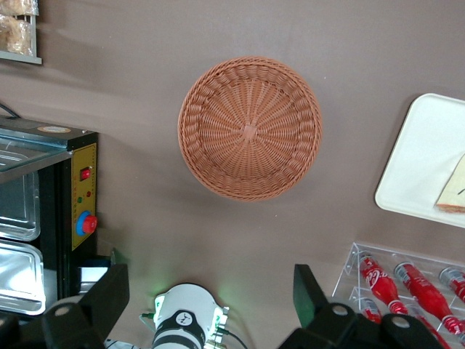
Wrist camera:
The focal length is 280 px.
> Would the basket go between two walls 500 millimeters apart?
yes
